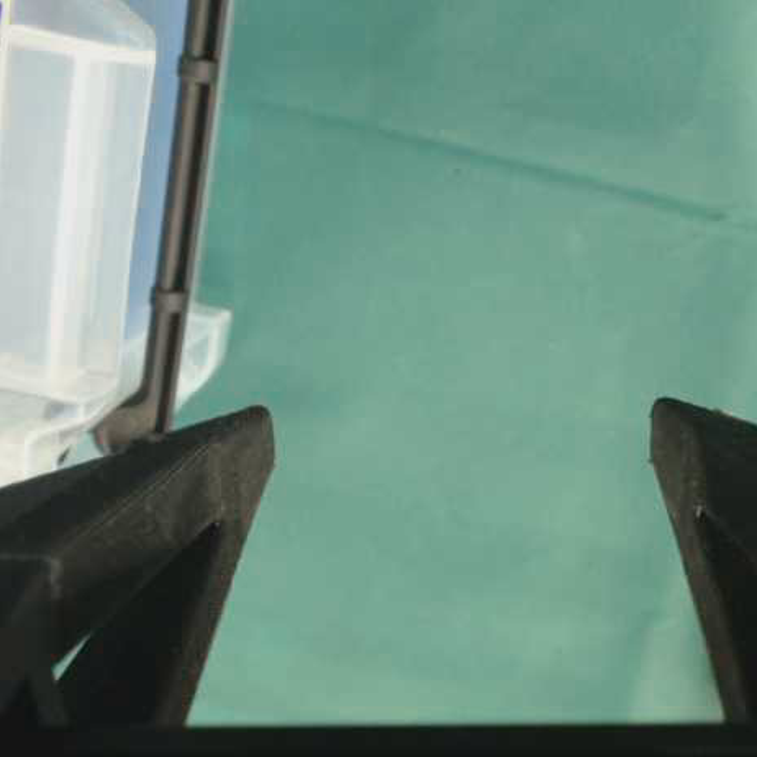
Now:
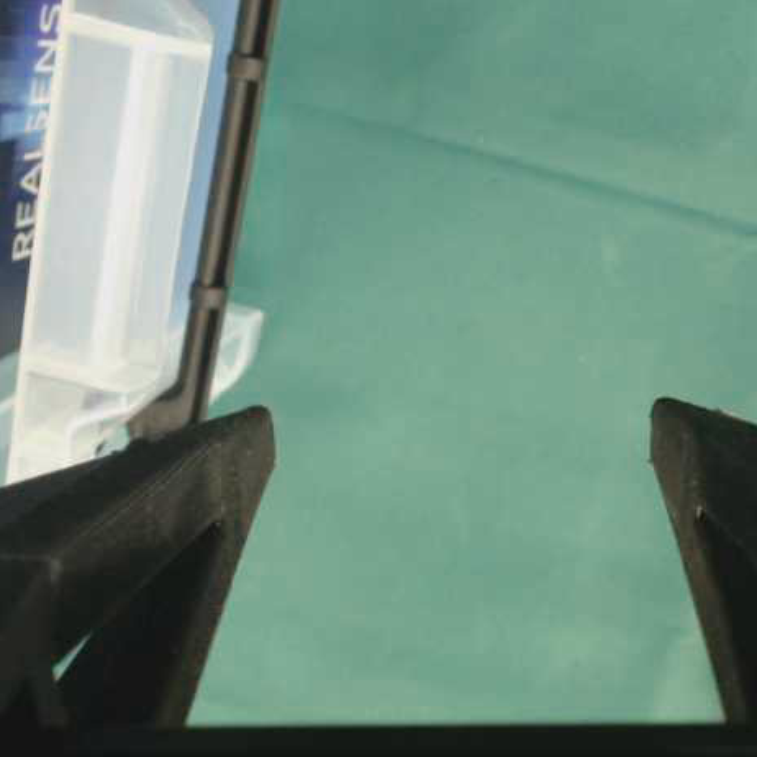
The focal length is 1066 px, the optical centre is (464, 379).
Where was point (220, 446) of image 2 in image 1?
on the gripper
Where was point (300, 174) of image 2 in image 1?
[263, 173]
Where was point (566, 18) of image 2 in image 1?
[523, 9]
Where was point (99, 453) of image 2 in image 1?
[65, 461]
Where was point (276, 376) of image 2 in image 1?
[246, 376]
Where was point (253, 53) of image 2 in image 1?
[203, 55]
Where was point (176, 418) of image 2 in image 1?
[143, 423]
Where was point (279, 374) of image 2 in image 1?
[250, 374]
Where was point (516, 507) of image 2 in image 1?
[492, 498]
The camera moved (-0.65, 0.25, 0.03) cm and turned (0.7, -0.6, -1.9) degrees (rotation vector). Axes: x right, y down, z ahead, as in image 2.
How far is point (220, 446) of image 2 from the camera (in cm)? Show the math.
Same point in image 1: it moves with the camera, so can't triangulate
Depth by eye ≈ 13.9 cm
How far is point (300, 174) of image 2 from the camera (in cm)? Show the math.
Same point in image 1: (263, 173)
Lens distortion: small
Corrected for the turn = (263, 173) rotated by (-0.7, 0.6, 1.9) degrees = (282, 181)
Shift in x = 282 − 300 = -18 px
Pixels from centre = 282 − 464 = -182 px
Depth = (focal length × move right − pixels from centre × move ahead) / shift = (1066 × (-0.65) − (-182) × 0.03) / (-18) = (-692.9 − (-5.46)) / (-18) = -687.44 / (-18) = 38.2 cm
